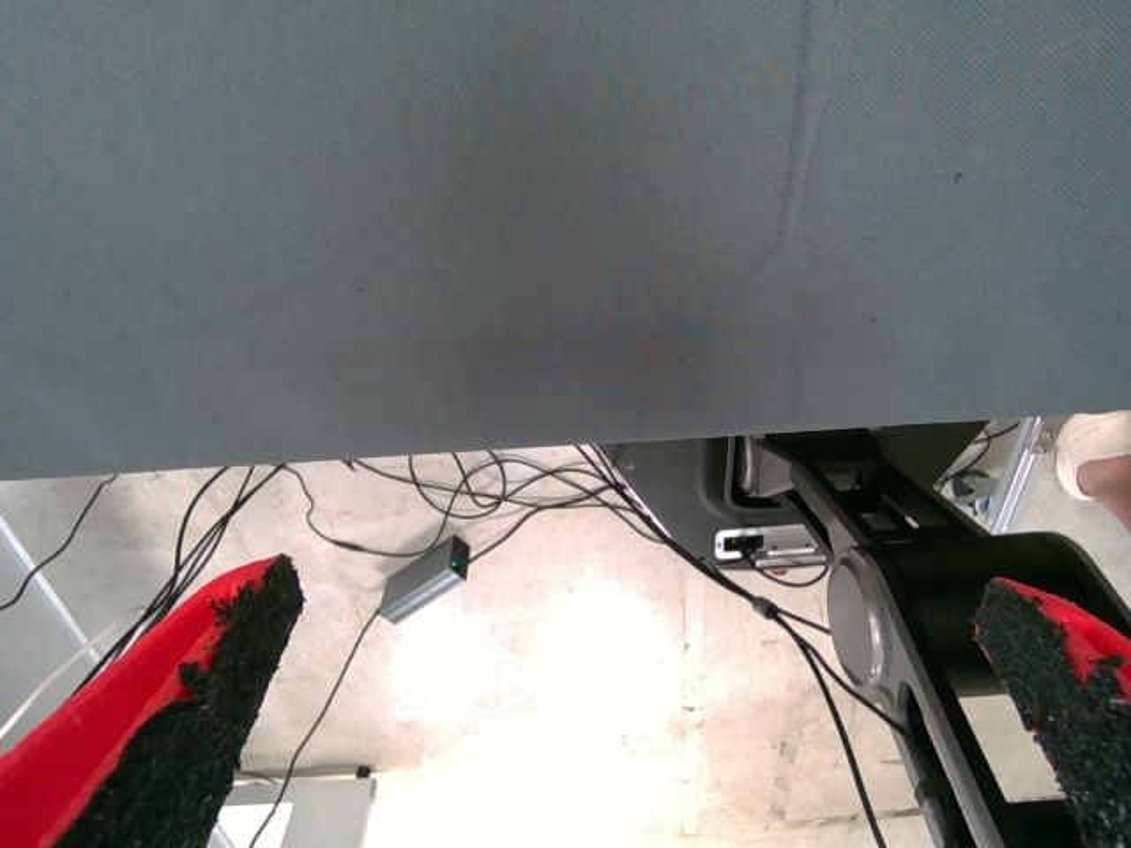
The length of the small grey box seen at 421,582 is what, in meters?
Answer: 0.24 m.
